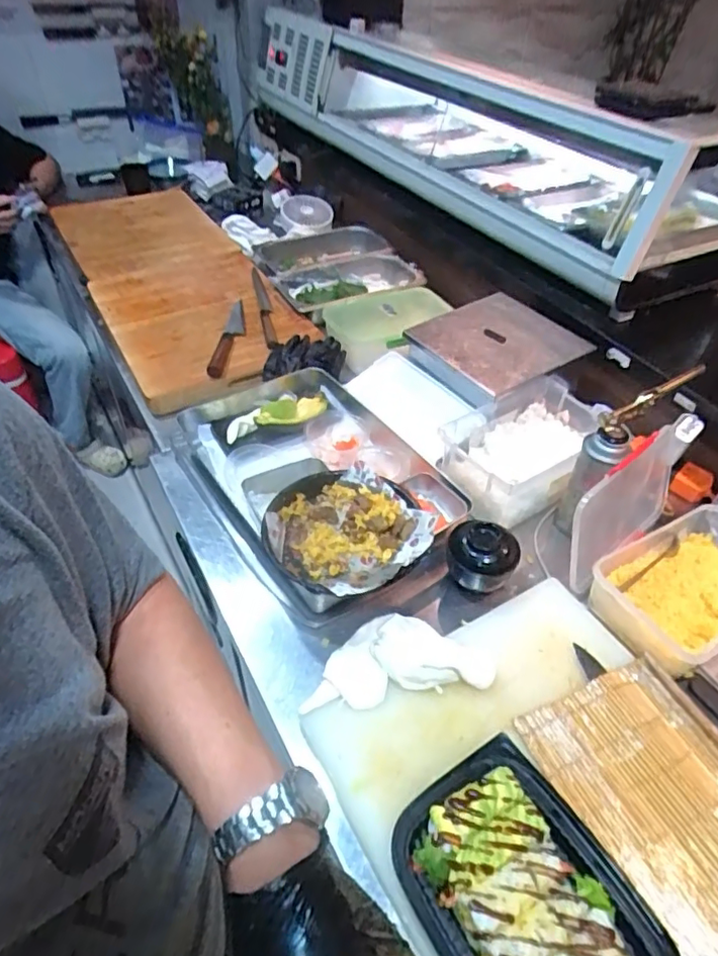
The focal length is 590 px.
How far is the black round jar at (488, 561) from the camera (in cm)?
81.4
